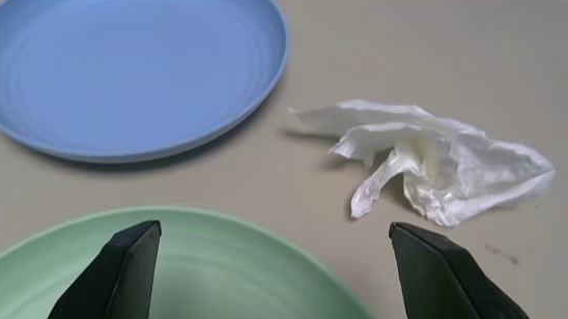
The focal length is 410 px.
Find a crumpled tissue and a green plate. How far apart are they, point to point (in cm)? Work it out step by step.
Crumpled tissue: at (444, 164), depth ≈ 18.4 cm
Green plate: at (216, 313), depth ≈ 17.4 cm
Gap in the image plane ≈ 12.2 cm
Depth gap = 18.4 − 17.4 = 1.0 cm
Total distance = √(gap in the image plane² + depth gap²) = √(12.2² + 1.0²) = 12.2 cm
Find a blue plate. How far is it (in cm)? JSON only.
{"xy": [129, 59], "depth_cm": 26.4}
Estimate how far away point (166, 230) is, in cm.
19.5
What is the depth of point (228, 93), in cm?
24.4
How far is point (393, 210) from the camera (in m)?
0.21
